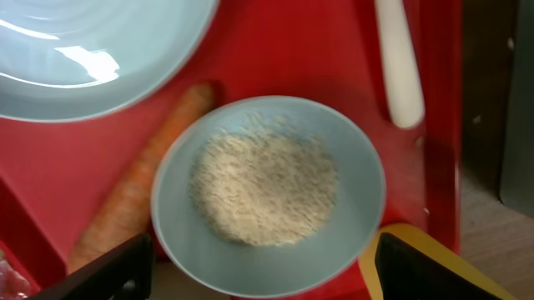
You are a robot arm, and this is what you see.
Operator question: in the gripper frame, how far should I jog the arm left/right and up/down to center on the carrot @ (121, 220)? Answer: left 0.080 m; down 0.028 m
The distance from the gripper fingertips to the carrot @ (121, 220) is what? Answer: 0.097 m
